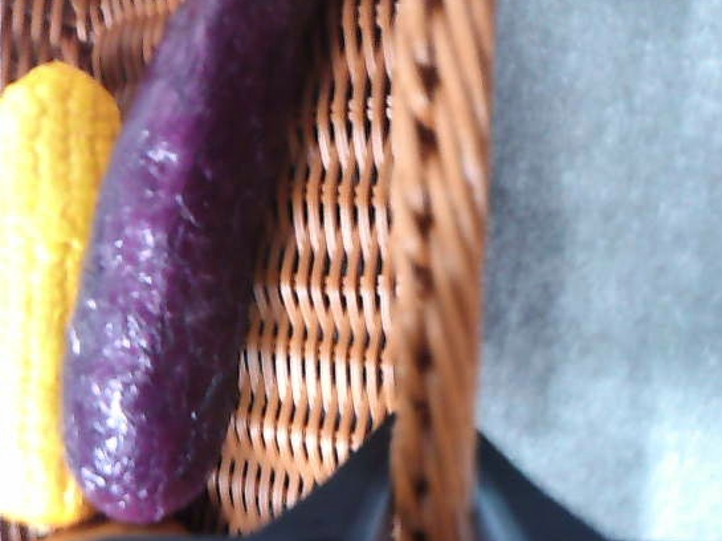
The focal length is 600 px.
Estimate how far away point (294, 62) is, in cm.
14.8
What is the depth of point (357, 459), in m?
0.10
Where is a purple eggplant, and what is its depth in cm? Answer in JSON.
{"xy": [172, 257], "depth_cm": 14.3}
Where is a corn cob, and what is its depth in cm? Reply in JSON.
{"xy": [39, 257], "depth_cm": 16.6}
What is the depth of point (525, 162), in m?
0.15
